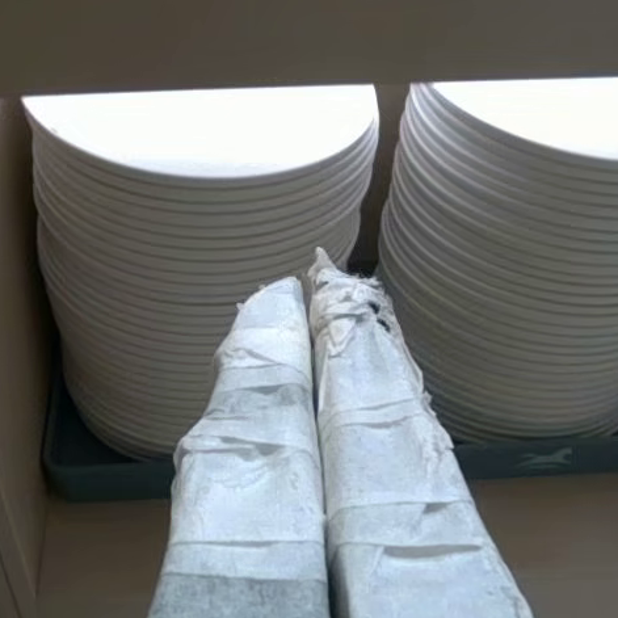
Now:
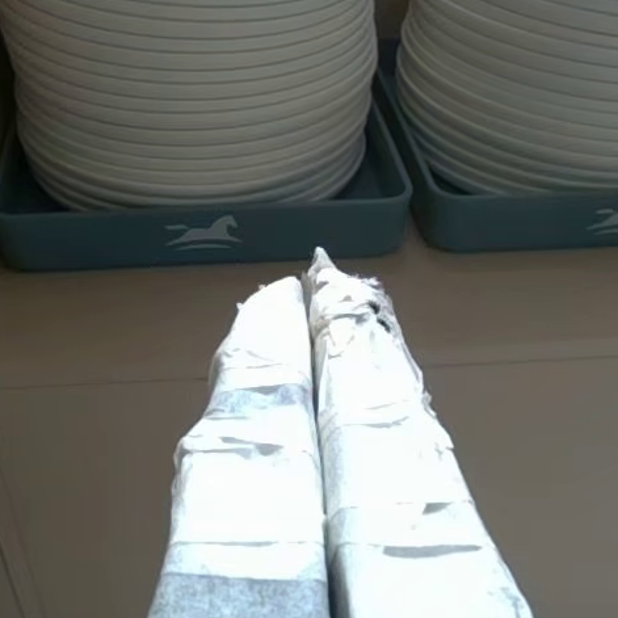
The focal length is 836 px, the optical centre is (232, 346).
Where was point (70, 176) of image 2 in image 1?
[109, 427]
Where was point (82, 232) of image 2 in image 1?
[119, 476]
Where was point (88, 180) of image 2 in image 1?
[124, 433]
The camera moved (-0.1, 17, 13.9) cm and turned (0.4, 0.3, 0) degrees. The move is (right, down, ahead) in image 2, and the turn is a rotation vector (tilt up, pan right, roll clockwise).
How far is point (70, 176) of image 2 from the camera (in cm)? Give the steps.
Match in image 1: (109, 427)
Lens distortion: small
Without the rotation = (109, 427) rotated by (-0.4, -0.3, 0) degrees = (104, 433)
Parallax in y = 433 - 176 = 257 px
Pixels from centre = 433 - 346 = 87 px
Depth = (focal length × move down - pixels from centre × move ahead) / parallax = (836 × 17 - 87 × 13.9) / 257 = (14212 - 1209.3) / 257 = 13002.7 / 257 = 50.6 cm
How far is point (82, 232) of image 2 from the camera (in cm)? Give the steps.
Match in image 1: (119, 476)
Lens distortion: small
Without the rotation = (119, 476) rotated by (-0.4, -0.3, 0) degrees = (114, 482)
Parallax in y = 482 - 232 = 250 px
Pixels from centre = 482 - 346 = 136 px
Depth = (focal length × move down - pixels from centre × move ahead) / parallax = (836 × 17 - 136 × 13.9) / 250 = (14212 - 1890.4) / 250 = 12321.6 / 250 = 49.3 cm
